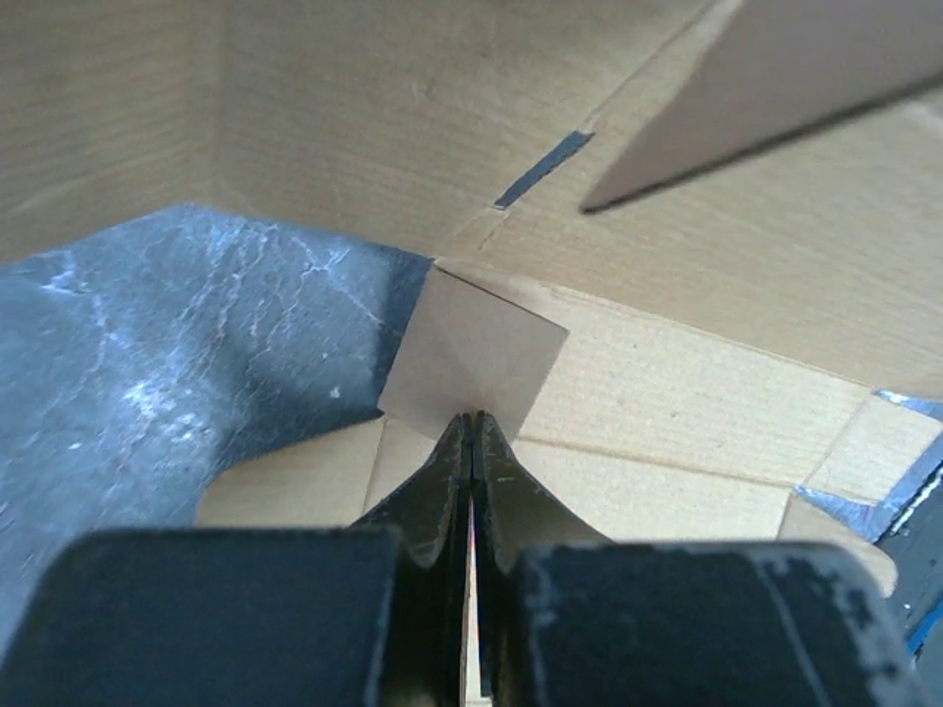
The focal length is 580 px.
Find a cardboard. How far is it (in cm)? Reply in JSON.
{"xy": [476, 352], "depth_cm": 14.5}
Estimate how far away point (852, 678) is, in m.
0.029
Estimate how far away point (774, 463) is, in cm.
21.5
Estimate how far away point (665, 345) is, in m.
0.181
